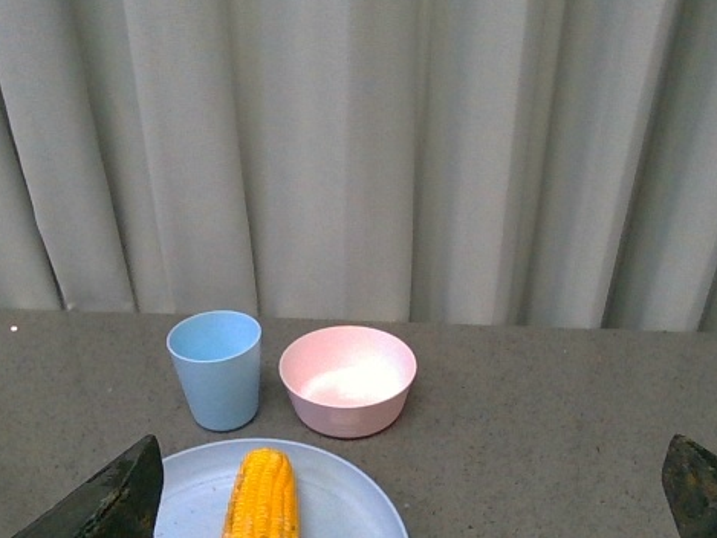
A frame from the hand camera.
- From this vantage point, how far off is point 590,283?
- 663 mm.
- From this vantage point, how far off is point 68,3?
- 555 mm.
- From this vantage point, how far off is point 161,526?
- 75 mm.
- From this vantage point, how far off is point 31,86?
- 557 mm.
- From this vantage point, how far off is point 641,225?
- 668 mm.
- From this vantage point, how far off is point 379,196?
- 622 mm.
